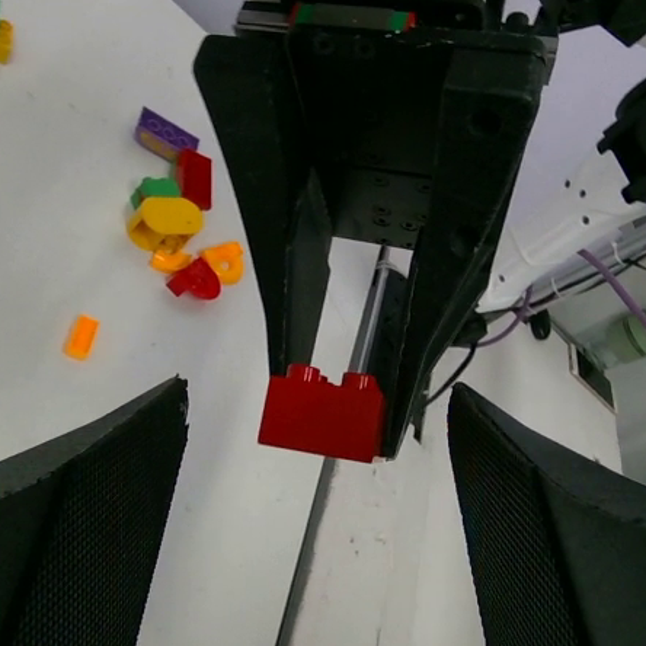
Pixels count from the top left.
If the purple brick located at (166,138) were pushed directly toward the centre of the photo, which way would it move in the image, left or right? Right.
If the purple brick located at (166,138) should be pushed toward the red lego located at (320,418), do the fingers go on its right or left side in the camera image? Left.
